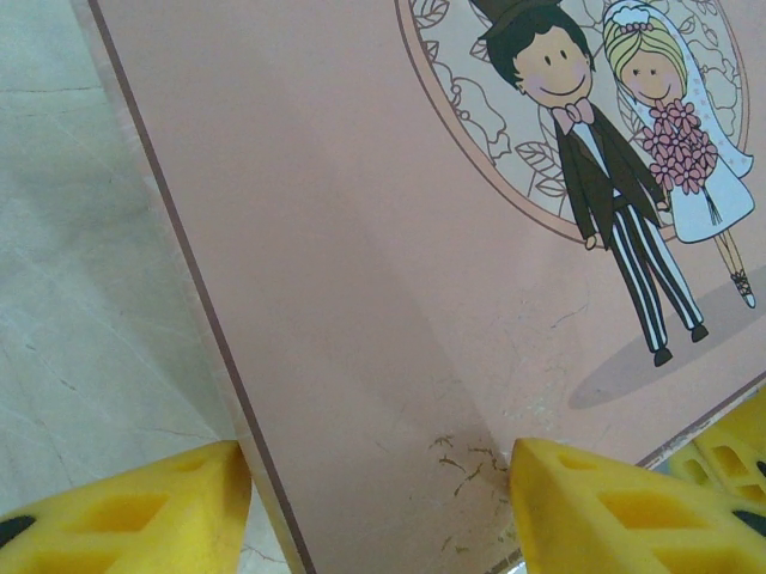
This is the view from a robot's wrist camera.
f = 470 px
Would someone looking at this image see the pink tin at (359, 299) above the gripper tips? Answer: Yes.
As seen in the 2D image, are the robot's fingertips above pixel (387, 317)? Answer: No.
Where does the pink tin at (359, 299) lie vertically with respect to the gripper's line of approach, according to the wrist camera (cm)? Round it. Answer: Roughly 3 cm up.
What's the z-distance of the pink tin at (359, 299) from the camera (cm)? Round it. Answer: About 9 cm from the camera.
